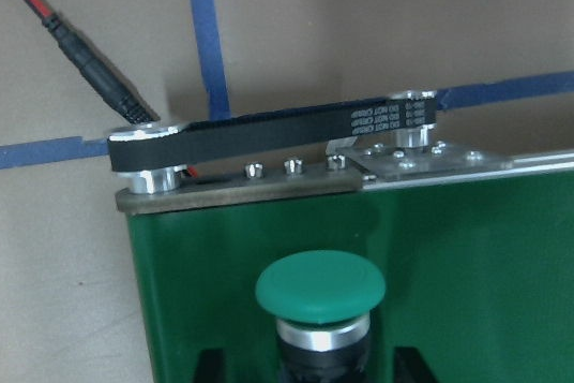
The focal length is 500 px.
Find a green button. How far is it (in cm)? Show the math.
Location: (312, 286)
Edges: (256, 286), (384, 286)
Span in pixels = 384 - 256 = 128 px
Real span: about 3.9 cm
Depth = focal length * real span / span in pixels = 500 * 3.9 / 128 = 15.2 cm
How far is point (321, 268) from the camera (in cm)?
15.7
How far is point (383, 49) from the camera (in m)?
0.226
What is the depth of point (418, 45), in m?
0.227
